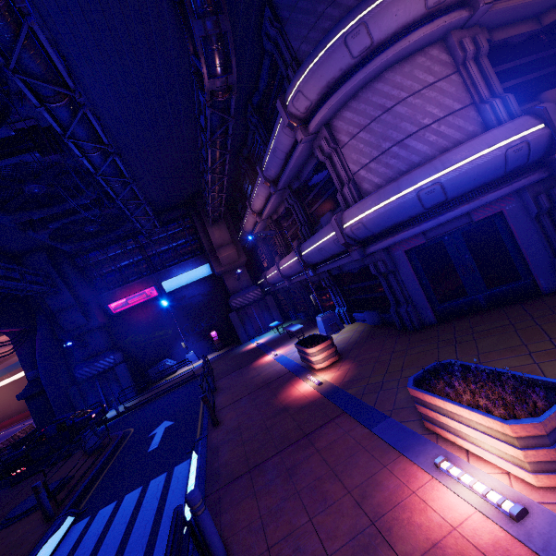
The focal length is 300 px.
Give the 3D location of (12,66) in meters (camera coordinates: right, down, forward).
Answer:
(-5.64, -4.51, 6.22)

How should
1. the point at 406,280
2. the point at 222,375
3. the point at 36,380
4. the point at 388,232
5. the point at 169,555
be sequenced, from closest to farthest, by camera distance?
1. the point at 169,555
2. the point at 388,232
3. the point at 406,280
4. the point at 222,375
5. the point at 36,380

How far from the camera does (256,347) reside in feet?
66.7

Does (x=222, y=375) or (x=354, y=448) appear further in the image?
(x=222, y=375)

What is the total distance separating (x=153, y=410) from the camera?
1668 centimetres

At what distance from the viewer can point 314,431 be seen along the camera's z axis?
6730 millimetres

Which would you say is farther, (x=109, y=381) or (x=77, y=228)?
(x=109, y=381)

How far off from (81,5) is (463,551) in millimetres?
13756

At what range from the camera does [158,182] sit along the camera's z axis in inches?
761

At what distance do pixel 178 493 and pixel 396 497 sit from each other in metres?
5.44

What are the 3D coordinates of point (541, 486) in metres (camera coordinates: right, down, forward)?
(2.96, 2.34, 3.35)

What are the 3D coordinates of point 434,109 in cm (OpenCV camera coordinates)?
(443, -477, 830)

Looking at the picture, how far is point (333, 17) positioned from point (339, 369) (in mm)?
10927

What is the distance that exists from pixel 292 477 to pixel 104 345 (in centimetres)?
2284

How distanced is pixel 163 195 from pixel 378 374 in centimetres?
1939

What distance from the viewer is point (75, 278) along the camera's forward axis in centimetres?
2244

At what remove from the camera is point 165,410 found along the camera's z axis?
1547 cm

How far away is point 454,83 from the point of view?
26.9 ft

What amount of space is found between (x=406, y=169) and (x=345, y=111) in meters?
2.79

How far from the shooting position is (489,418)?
361cm

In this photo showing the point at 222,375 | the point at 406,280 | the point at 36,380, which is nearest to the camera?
the point at 406,280

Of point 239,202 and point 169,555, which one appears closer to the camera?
point 169,555

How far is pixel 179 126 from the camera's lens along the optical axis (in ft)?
48.9
